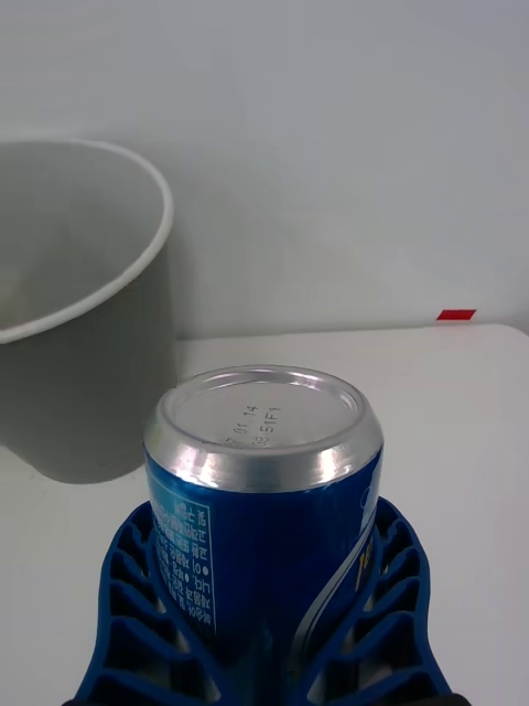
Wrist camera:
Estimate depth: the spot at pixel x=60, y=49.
approx. 27.9 cm
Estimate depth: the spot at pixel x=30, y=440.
approx. 30.7 cm
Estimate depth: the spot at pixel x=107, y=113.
approx. 31.2 cm
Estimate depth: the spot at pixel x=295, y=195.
approx. 37.7 cm
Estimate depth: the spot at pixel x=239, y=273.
approx. 44.1 cm
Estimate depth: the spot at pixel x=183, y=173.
approx. 35.3 cm
